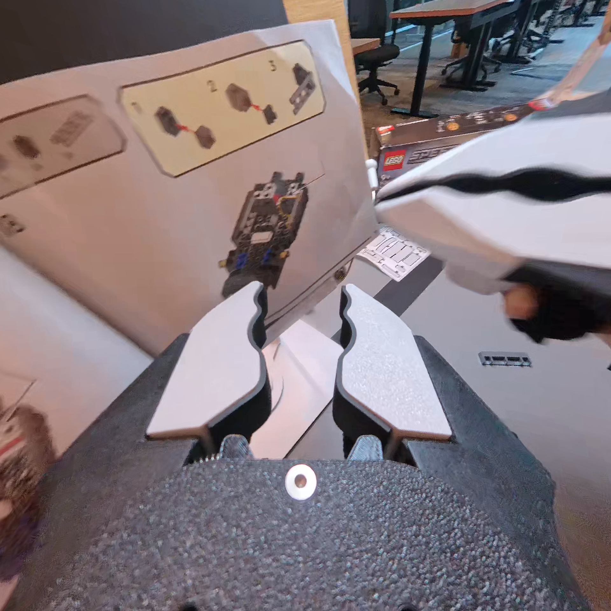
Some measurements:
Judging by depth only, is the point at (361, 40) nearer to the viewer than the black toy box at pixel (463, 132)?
no
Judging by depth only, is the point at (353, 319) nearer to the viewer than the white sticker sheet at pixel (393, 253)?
yes
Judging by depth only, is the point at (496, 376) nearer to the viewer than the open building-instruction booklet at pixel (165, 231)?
no
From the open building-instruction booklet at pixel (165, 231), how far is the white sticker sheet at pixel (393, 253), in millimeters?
379 millimeters
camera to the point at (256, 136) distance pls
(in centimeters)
11.9 centimeters
